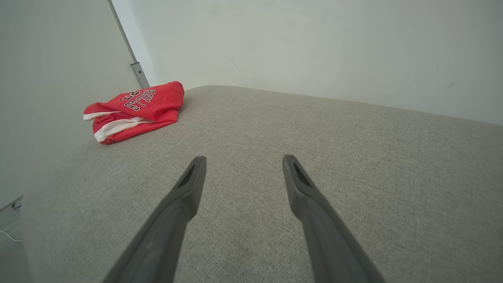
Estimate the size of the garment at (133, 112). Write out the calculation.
Physical size ≈ 15.7 cm
Edges: (92, 126), (182, 97)
Size in the image = √((182 − 92)² + (126 − 97)²) = 95 px
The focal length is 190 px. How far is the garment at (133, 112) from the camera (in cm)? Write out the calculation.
Depth = focal length × physical size ÷ size in the image = 190 × 15.7 ÷ 95 = 31.4 cm
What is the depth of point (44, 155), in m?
0.679
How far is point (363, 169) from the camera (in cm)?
18.3
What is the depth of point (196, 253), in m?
0.147
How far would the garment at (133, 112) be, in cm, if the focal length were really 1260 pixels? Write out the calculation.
Depth = focal length × physical size ÷ size in the image = 1260 × 15.7 ÷ 95 = 208.2 cm
